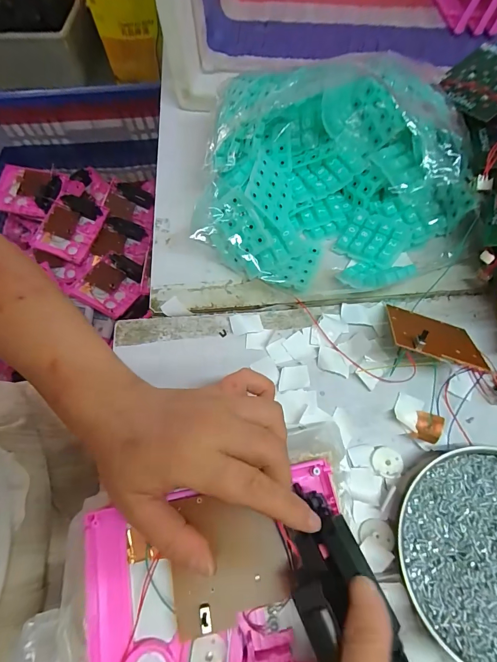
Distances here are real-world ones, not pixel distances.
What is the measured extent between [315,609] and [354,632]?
0.025 meters

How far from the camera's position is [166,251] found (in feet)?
1.176

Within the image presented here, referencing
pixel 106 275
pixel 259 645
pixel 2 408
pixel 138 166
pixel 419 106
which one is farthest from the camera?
pixel 138 166

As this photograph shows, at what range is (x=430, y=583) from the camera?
0.762 feet

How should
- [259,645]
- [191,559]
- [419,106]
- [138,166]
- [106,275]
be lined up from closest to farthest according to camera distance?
[191,559] → [259,645] → [419,106] → [106,275] → [138,166]

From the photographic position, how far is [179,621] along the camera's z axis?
0.686ft

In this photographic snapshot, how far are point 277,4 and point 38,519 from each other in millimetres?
710

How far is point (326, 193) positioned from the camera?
1.117 feet

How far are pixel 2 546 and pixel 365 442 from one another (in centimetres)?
29.4

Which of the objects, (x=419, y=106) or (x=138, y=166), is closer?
(x=419, y=106)

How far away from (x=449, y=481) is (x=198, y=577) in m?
0.188

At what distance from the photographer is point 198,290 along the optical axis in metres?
0.337

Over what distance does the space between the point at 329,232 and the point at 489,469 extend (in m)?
0.241

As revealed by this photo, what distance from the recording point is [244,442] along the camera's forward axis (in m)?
0.210

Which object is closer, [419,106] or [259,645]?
[259,645]

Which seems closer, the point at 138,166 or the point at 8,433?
the point at 8,433

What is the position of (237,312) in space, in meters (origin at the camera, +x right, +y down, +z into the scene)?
(-0.010, -0.017, 0.334)

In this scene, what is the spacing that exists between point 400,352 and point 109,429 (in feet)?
0.788

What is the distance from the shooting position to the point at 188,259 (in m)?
0.349

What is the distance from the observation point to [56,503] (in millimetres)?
354

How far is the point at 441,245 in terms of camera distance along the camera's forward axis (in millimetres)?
347

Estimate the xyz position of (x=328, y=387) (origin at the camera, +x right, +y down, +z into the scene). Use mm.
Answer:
(68, 49, 304)

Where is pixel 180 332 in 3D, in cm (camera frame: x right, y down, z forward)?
(-6.4, 0.1, 33.1)
